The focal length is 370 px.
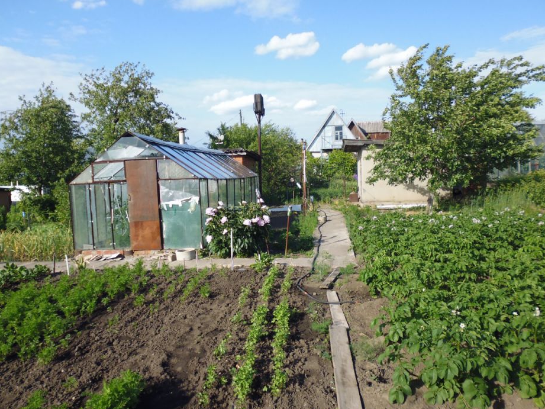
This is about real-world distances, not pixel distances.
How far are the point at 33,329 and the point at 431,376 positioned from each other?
4.41 meters

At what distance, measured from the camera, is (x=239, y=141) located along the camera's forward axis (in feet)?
91.9

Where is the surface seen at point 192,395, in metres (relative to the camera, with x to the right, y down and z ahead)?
(-0.74, 1.76, 3.42)

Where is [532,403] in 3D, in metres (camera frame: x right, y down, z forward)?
(2.04, 1.57, 2.98)

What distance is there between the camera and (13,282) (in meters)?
7.13

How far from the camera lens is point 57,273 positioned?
26.1 feet

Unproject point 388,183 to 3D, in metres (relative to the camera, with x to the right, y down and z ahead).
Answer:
(4.73, -0.87, 15.39)

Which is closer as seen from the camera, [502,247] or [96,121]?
[502,247]

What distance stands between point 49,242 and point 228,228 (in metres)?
5.76

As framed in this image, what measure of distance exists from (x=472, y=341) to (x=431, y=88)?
41.3 ft

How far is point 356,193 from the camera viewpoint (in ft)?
69.2

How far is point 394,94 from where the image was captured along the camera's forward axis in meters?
14.3

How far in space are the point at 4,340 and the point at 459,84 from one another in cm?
1441

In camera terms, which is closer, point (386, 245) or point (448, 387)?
point (448, 387)

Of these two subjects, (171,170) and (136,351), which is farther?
(171,170)

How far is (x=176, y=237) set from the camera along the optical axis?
395 inches

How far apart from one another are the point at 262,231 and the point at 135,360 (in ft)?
17.9

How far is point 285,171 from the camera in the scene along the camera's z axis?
82.0 feet

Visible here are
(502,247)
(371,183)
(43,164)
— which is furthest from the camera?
(43,164)

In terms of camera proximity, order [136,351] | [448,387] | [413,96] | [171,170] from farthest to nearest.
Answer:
[413,96] > [171,170] > [136,351] > [448,387]

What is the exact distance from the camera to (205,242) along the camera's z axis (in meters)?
9.83

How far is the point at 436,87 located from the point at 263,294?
11178 millimetres

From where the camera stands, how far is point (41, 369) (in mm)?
3921
